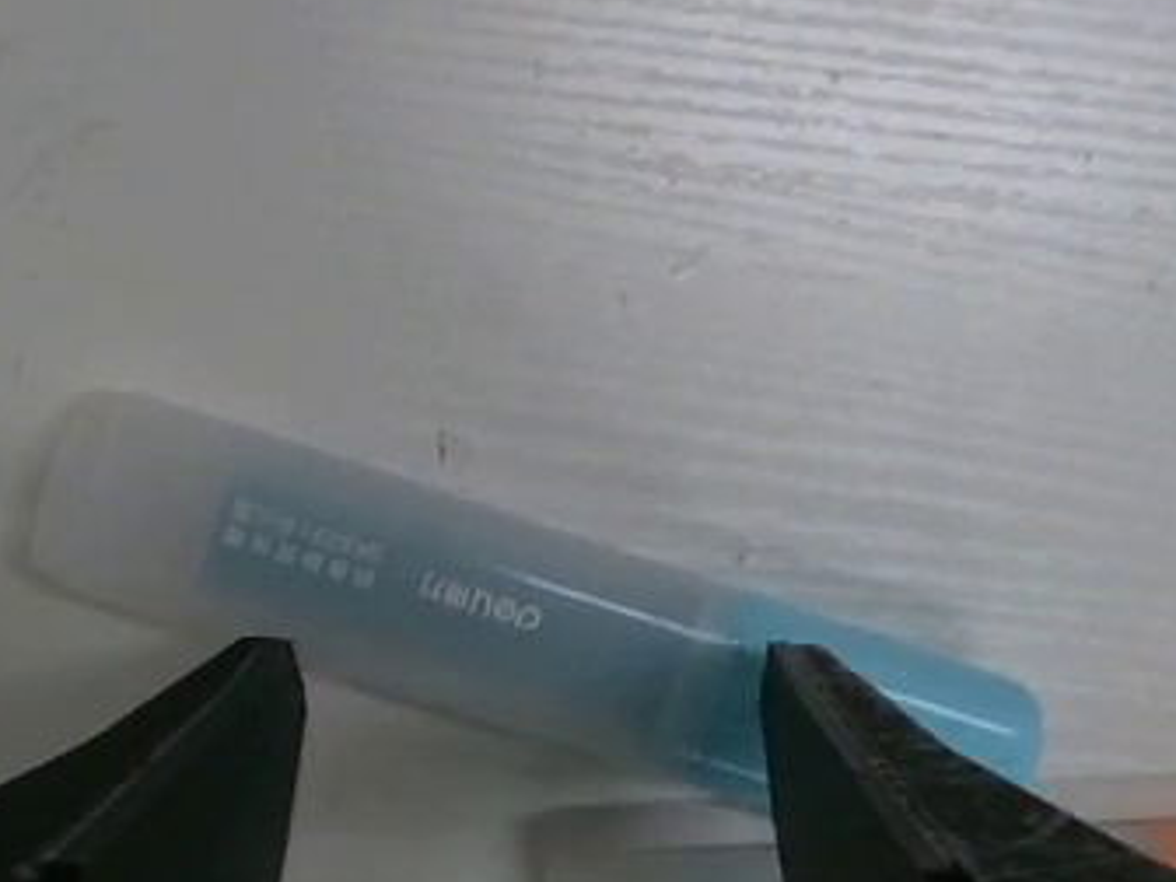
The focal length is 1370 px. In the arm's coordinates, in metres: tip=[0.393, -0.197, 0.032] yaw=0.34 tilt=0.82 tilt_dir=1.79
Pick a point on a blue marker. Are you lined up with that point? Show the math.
Blue marker: pixel (435, 600)
Where the gripper would land, going straight down: (524, 668)
Error right in the picture: about -0.010 m
Error up in the picture: about 0.008 m
Picture right, in the arm's axes = (cos(yaw), sin(yaw)) = (cos(0.34), sin(0.34)) = (0.943, 0.333)
Picture up, in the arm's axes = (-sin(yaw), cos(yaw)) = (-0.333, 0.943)
Move = error right * picture right + error up * picture up = -0.010 * (0.943, 0.333) + 0.008 * (-0.333, 0.943) = (-0.012, 0.004) m
Goal = tip + move = (0.393, -0.197) + (-0.012, 0.004) = (0.381, -0.193) m
Length of the move = sqrt((-0.012)^2 + 0.004^2) = 0.013 m
Lined up (within 0.02 m)? 0.013 < 0.02, so yes
